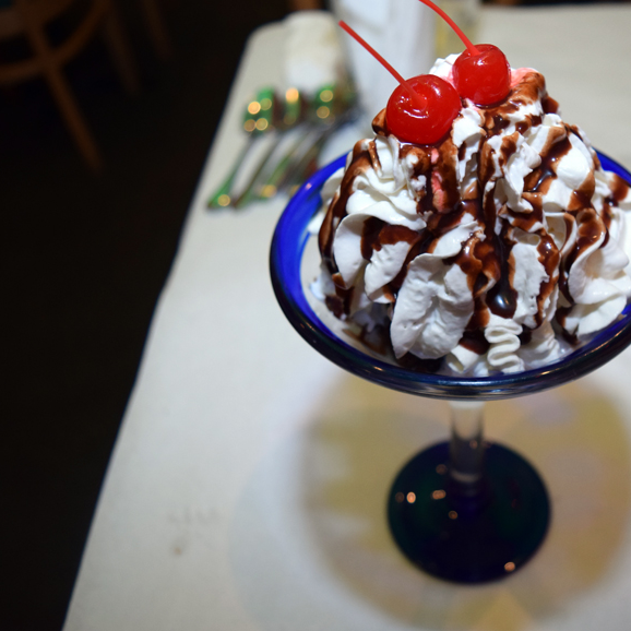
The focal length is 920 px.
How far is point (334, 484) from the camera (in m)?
0.370
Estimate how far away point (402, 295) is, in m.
0.271
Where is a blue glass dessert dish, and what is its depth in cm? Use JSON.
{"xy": [466, 471], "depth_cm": 36.0}
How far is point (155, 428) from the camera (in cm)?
38.6
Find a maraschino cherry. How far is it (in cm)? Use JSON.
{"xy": [417, 103], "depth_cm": 26.1}
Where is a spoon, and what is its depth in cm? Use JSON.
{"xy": [306, 140], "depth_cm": 51.6}
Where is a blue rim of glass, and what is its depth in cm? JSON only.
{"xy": [456, 384], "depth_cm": 25.2}
